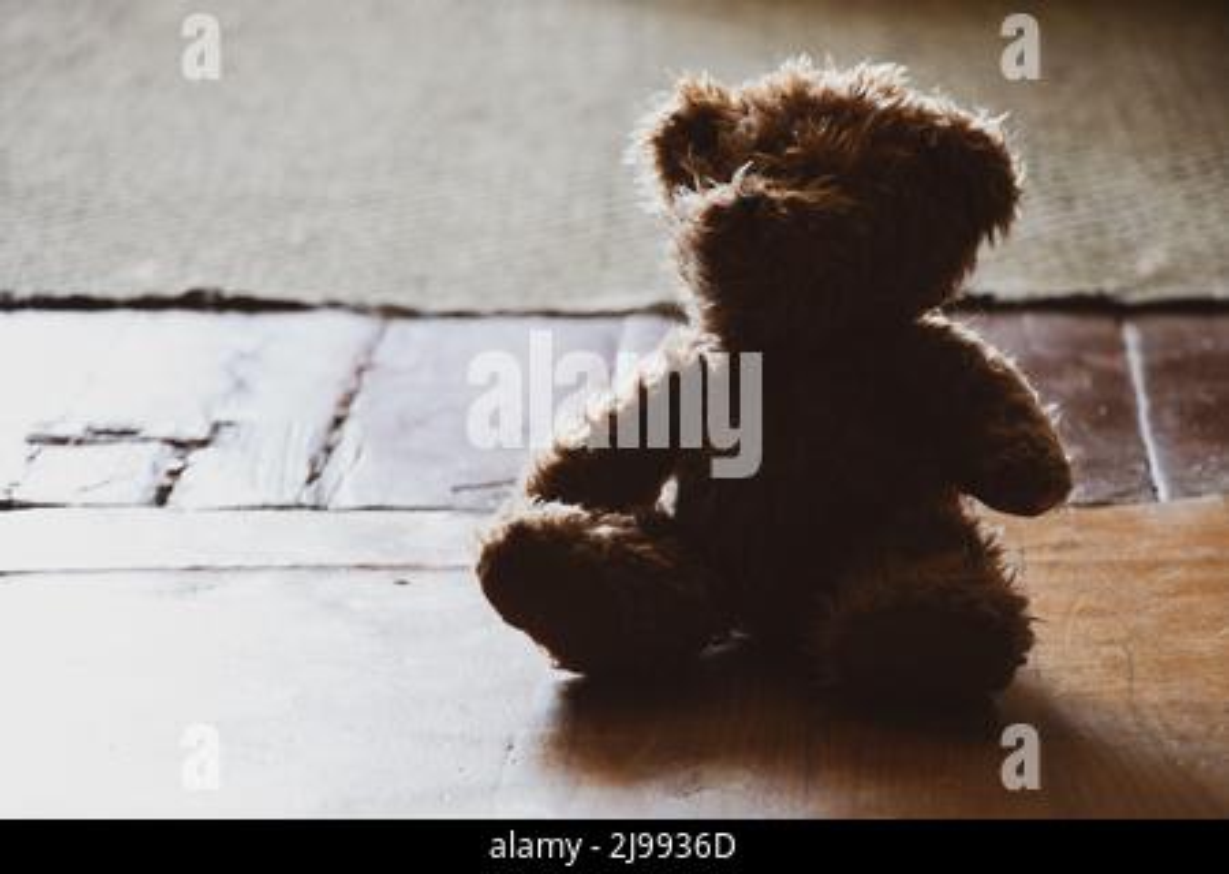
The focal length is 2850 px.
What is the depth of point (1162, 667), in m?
1.070
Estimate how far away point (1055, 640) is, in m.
1.098
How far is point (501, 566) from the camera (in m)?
1.007
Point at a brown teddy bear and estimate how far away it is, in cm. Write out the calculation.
Location: (839, 411)
Edge pixels: (746, 635), (894, 66)
Apparent size = √((894 − 746)² + (635 − 66)²) = 588 px
Real size ≈ 21.0 cm
Depth = focal length × real size ÷ apparent size = 2850 × 21.0 ÷ 588 = 101.8 cm
